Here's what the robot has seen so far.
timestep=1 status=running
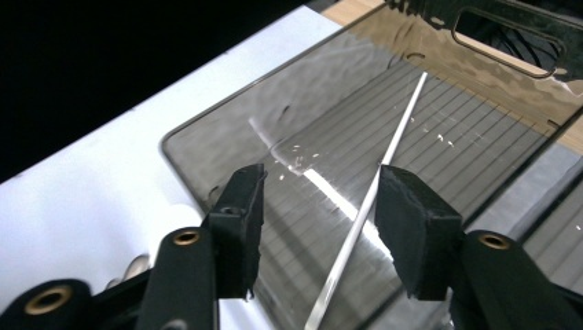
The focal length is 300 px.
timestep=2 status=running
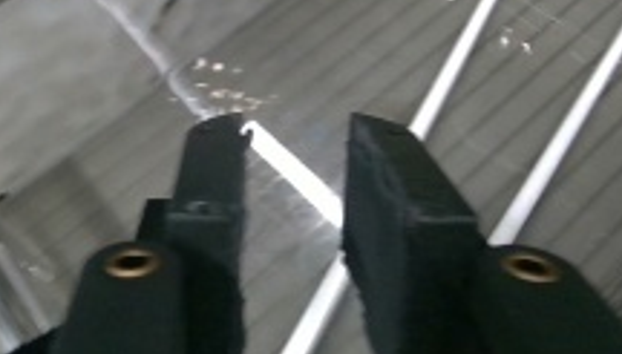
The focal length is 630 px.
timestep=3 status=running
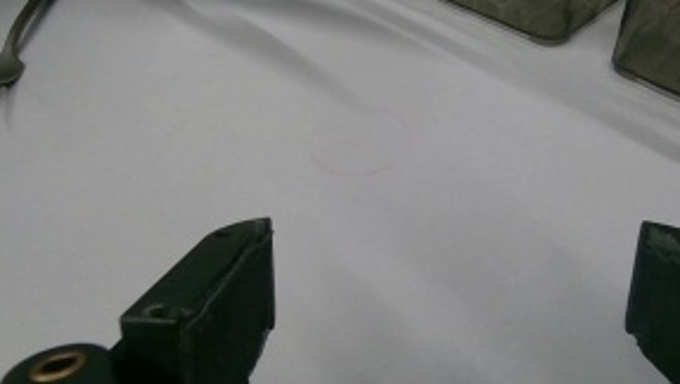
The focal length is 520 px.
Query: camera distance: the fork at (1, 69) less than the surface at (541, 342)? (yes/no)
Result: no
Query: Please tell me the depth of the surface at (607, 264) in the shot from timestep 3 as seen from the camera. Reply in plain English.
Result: Its depth is about 0.148 metres.
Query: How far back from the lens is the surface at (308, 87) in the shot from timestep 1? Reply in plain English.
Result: That's 0.248 metres.
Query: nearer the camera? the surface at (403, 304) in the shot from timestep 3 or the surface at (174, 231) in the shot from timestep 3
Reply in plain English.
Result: I'd say the surface at (403, 304) in the shot from timestep 3.
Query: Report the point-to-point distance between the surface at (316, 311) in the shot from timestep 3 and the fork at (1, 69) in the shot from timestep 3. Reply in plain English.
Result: It comes to 0.228 metres.
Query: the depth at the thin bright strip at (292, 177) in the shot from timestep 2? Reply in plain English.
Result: Depth: 0.212 metres.
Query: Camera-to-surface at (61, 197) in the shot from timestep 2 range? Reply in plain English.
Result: 0.210 metres or so.
